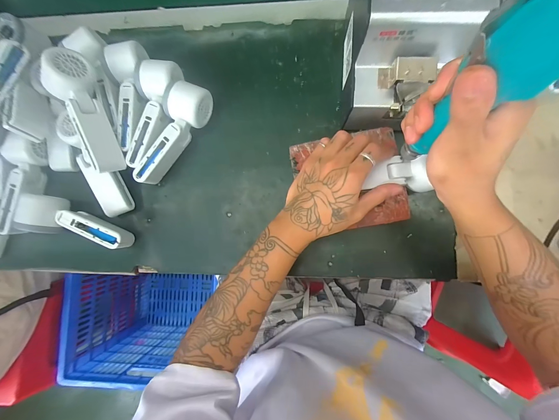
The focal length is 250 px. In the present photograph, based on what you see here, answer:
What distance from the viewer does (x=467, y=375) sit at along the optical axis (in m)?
0.989

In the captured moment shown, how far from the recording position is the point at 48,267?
501mm

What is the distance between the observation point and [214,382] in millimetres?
279

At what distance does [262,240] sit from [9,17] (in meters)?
0.529

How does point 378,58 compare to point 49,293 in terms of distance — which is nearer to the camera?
point 378,58

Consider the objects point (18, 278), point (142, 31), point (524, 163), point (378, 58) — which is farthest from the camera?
point (18, 278)

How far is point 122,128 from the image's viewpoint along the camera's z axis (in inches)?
14.63

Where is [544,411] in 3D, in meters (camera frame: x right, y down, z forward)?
(0.249, 0.189, 0.233)

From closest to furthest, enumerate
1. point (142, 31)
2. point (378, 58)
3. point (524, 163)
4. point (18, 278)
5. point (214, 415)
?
1. point (214, 415)
2. point (378, 58)
3. point (524, 163)
4. point (142, 31)
5. point (18, 278)

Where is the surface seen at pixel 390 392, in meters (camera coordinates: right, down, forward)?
(0.126, 0.208, 0.283)

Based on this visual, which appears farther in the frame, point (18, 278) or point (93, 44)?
point (18, 278)

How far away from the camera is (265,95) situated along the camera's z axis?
0.396 meters

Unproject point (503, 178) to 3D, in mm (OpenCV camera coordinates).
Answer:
(330, -46, 366)

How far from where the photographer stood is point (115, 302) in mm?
912

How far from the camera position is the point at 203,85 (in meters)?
0.396

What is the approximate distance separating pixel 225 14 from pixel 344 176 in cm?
34.7

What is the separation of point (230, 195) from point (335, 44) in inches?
11.41

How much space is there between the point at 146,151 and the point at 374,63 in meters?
0.335

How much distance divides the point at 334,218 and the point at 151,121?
0.302 m

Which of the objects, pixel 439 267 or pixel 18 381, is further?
pixel 18 381

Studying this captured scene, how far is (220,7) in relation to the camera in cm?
40.5

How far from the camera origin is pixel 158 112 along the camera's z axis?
0.369 meters

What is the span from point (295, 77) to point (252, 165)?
0.156 m
